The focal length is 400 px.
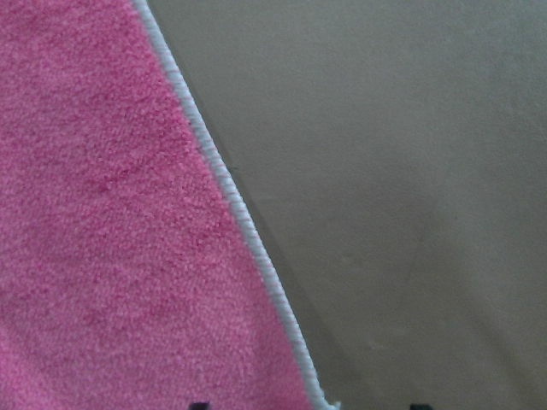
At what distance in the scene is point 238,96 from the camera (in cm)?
16.6

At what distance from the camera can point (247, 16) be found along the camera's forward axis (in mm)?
168

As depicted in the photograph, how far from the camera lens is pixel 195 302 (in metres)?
0.160

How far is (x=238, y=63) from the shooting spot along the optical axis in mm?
167

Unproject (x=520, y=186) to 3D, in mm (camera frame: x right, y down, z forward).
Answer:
(97, -7, 156)

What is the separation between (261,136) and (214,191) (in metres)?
0.030

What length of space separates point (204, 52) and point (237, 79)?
0.019 m

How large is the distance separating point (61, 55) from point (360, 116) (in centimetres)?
13.1

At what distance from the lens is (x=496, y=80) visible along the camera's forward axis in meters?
0.159

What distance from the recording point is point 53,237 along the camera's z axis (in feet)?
0.542

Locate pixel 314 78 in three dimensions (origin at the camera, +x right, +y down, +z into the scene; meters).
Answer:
(0.017, -0.052, 0.164)

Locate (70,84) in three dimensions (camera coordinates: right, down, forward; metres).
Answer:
(-0.088, -0.051, 0.170)

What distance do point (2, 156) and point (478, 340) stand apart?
0.210 metres

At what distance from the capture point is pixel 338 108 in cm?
16.3

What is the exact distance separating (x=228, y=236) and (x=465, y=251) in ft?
0.309

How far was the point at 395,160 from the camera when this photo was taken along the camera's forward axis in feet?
0.524

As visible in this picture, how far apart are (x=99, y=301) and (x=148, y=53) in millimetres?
106

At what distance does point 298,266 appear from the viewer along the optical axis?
160mm
